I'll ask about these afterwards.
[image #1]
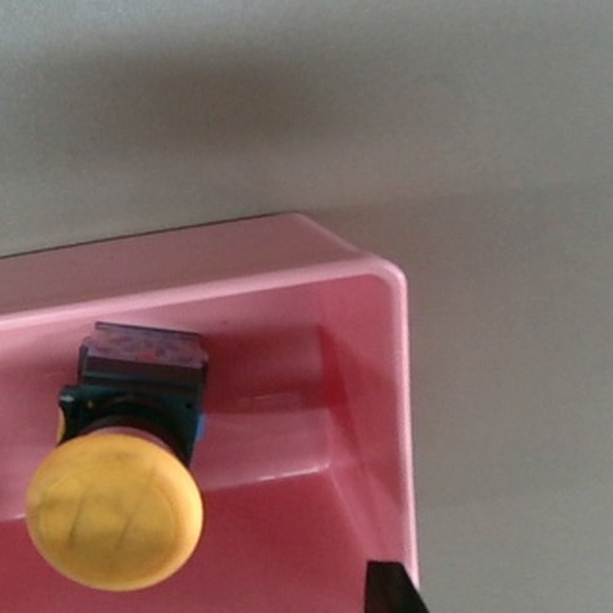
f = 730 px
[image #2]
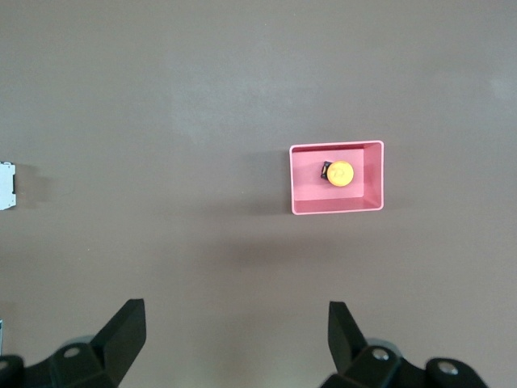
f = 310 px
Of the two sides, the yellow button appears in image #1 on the left.
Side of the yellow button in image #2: right.
